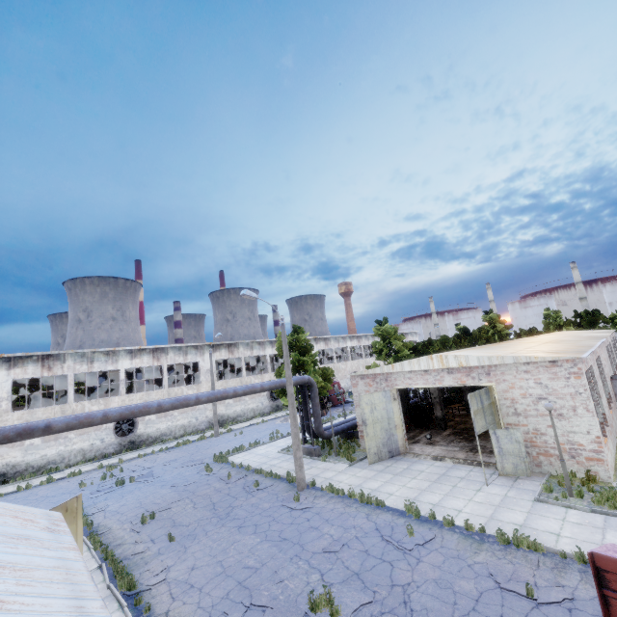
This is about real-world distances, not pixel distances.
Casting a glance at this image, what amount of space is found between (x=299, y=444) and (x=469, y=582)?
9076mm

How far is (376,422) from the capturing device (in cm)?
1830

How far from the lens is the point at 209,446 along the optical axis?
2758 centimetres

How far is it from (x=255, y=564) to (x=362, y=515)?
4.49 m

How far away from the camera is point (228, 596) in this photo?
8.92 m

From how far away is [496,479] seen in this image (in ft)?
45.9

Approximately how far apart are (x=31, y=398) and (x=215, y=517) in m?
47.3

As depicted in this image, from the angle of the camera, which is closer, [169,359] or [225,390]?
[225,390]

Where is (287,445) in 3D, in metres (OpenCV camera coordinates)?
(-1.60, 10.62, 23.86)

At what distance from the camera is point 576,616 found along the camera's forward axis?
689 cm

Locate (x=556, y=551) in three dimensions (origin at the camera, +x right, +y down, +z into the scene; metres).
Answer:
(7.13, 6.99, 8.86)

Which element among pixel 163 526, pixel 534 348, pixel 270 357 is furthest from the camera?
pixel 270 357

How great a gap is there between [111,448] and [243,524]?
2283 cm

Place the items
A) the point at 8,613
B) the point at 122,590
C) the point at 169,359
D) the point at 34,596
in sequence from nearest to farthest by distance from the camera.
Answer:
the point at 8,613
the point at 34,596
the point at 122,590
the point at 169,359

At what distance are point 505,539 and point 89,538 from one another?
16215mm

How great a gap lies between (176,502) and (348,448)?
10.9 meters

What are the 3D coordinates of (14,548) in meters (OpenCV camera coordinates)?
(-3.19, 2.61, 3.36)

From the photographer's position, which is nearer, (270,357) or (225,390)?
(225,390)

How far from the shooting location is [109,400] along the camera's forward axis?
29594 mm

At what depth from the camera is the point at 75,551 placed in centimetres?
377

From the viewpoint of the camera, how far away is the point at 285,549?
10781 mm

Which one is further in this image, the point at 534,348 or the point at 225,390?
the point at 534,348

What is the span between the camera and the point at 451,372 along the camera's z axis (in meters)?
17.0
